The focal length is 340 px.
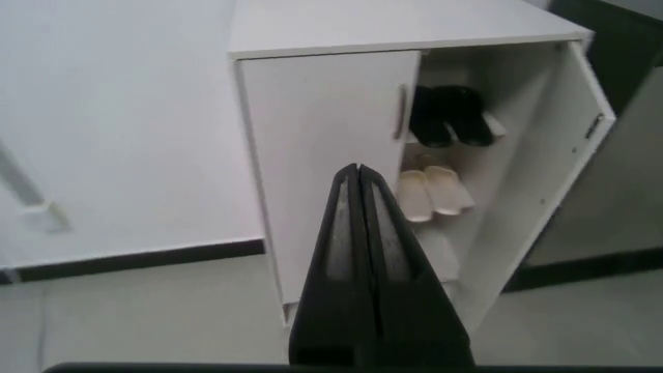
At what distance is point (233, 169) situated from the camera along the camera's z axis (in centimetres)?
89.2

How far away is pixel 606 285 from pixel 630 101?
0.79 m

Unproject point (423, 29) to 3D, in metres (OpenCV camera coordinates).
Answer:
(0.131, -0.225, 0.477)

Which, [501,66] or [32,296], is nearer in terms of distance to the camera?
[501,66]

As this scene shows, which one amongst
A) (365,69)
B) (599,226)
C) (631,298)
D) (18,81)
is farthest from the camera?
(631,298)

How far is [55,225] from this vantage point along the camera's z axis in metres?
0.91

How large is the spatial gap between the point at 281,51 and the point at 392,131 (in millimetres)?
217

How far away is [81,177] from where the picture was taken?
0.83 meters

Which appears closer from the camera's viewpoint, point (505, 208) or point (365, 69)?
point (365, 69)

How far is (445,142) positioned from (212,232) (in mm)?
733

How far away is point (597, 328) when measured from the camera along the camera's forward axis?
1.02 meters

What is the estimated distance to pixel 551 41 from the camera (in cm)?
54.2

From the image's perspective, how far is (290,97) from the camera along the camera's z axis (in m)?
0.47

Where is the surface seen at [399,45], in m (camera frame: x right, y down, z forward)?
(0.092, -0.191, 0.449)

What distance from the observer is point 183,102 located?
0.74 metres

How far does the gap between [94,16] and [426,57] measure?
0.67 m

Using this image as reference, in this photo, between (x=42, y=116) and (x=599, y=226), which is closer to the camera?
(x=42, y=116)

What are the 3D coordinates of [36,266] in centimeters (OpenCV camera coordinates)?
(-87.1, 22.8, 101.4)

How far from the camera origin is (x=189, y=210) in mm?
967

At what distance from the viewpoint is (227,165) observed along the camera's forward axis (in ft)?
2.89

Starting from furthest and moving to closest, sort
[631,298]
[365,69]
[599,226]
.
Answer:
[631,298] > [599,226] > [365,69]

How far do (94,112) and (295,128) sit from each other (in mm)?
512

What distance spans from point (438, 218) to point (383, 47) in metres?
0.70
